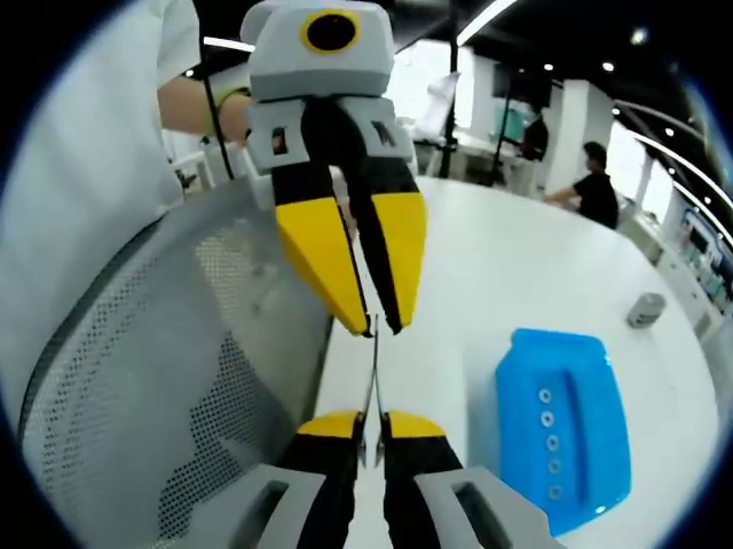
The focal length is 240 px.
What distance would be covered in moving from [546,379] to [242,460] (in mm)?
288

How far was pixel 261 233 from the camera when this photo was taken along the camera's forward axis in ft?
0.648

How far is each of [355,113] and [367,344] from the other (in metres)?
0.186

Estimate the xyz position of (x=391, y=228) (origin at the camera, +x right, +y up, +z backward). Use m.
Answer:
(0.007, 0.021, -0.077)

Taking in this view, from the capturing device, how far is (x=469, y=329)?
0.781ft

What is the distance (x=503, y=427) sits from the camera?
0.153m

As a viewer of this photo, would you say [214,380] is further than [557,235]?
No

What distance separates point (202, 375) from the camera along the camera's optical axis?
0.145m

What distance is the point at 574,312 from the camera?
10.23 inches

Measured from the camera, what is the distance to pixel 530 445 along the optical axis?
106 mm

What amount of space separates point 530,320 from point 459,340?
0.109 metres

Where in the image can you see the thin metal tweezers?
(375, 372)

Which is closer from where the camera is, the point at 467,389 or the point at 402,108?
the point at 467,389

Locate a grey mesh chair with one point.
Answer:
(172, 388)

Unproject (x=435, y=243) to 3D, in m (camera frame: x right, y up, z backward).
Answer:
(0.102, 0.076, -0.361)

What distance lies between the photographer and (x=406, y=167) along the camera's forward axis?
9.1cm

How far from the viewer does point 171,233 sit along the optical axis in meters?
0.126

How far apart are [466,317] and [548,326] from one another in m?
0.117

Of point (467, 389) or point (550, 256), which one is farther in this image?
point (550, 256)
